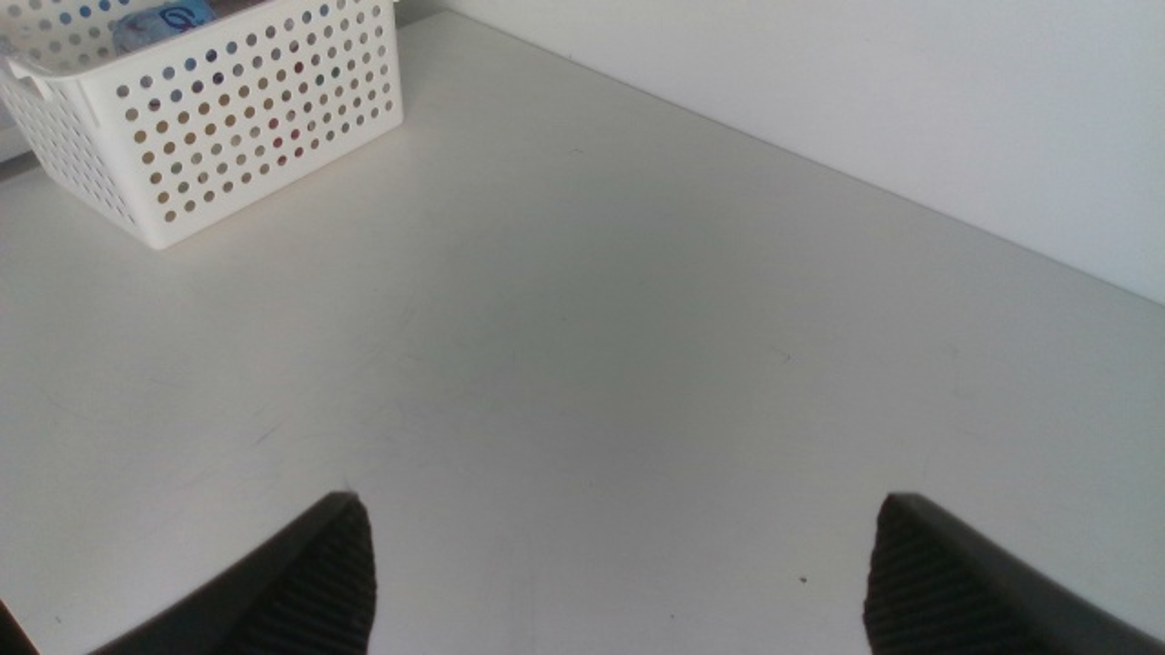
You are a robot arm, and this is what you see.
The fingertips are 26.1 cm off the table.
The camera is 36.5 cm above the table.
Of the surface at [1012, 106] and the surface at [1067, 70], the surface at [1067, 70] is higher.
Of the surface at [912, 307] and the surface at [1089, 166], the surface at [912, 307] is lower.
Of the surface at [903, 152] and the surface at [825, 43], the surface at [903, 152] is lower.
